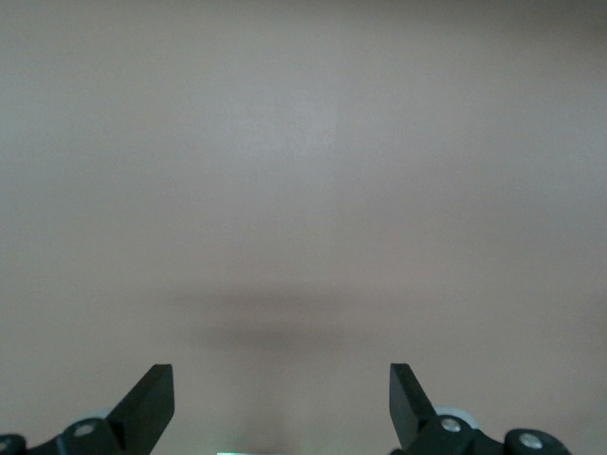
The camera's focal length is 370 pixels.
Depth reading at the surface at 66,161? (in cm)
59 centimeters
How far would I have to move to get from the surface at 493,239 to the surface at 66,161 in a straight line? (in cm)
72 centimeters
What distance separates the surface at 52,172 from the camera? (in cm)
59 centimeters
What distance separates the surface at 528,110 from the camera? (in cm)
59 centimeters
How far back from the lens is the surface at 372,282? (in cm)
63 centimeters
Let me check the distance from the surface at 52,172 to the surface at 372,282. (in cm)
55 centimeters
Estimate the distance between the camera and the surface at 493,239. (in cm)
62 centimeters
